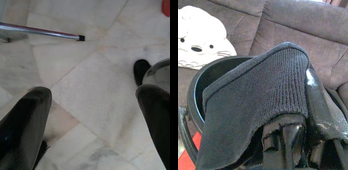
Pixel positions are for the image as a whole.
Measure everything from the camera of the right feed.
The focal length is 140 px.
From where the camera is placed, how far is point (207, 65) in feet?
0.915

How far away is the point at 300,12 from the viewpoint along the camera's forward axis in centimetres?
89.9

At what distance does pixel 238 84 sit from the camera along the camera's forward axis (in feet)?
0.395

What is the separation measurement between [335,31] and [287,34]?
0.309 metres

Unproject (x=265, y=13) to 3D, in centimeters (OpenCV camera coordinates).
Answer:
(1.6, -47.7, 95.2)

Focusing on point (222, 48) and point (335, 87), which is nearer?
point (222, 48)

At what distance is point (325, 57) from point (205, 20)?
2.473 ft

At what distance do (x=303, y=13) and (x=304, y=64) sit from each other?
0.958 m

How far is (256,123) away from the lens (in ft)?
0.208

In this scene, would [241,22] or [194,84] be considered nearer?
[194,84]

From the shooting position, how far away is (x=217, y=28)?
0.705 metres

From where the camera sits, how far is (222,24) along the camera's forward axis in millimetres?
812

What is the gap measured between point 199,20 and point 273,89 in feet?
2.423

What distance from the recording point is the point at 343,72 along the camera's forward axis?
928 mm

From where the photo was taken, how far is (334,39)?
914 millimetres

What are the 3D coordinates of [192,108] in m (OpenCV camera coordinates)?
(-0.094, 0.031, 0.198)

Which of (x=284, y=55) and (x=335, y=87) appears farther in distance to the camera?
(x=335, y=87)
